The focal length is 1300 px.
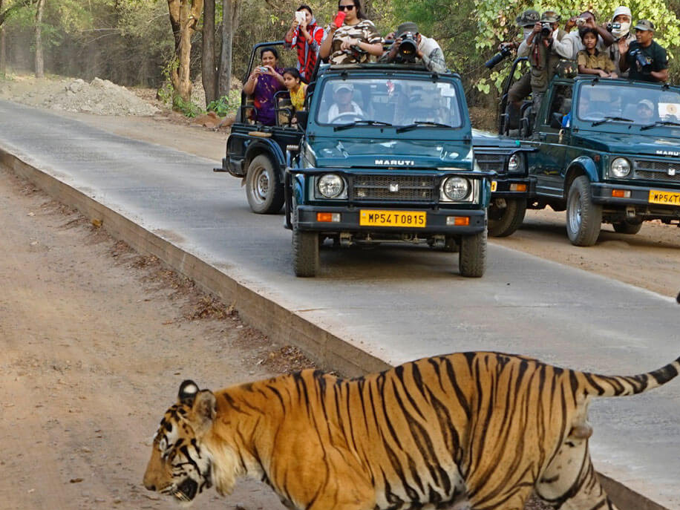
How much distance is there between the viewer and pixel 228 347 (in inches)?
403

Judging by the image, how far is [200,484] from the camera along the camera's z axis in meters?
5.01

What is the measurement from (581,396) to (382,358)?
3.20 m

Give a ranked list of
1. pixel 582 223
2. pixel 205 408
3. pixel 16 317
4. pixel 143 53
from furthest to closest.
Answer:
pixel 143 53, pixel 582 223, pixel 16 317, pixel 205 408

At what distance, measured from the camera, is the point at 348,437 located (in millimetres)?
5011

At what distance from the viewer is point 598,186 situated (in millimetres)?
14618

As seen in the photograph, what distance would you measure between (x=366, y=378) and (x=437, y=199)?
260 inches

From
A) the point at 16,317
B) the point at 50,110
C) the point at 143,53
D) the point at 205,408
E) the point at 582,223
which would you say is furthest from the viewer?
the point at 143,53

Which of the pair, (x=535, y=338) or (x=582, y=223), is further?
(x=582, y=223)

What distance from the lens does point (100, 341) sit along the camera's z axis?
10.8m

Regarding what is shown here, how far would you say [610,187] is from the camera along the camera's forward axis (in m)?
14.6

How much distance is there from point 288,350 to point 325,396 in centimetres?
460

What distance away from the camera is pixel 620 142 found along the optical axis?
1492 cm

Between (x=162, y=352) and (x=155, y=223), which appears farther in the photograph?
(x=155, y=223)

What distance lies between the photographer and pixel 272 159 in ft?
53.2

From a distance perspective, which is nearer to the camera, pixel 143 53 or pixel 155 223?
pixel 155 223

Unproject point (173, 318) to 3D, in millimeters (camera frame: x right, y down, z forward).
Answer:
(-1483, 563, 11506)

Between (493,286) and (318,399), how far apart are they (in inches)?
271

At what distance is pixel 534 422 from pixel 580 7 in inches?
1033

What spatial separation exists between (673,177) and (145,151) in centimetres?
1463

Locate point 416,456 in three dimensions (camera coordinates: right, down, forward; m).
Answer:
(0.29, 0.77, 5.04)

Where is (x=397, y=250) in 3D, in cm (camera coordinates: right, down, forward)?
(61, -5, 1398)

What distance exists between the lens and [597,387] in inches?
198
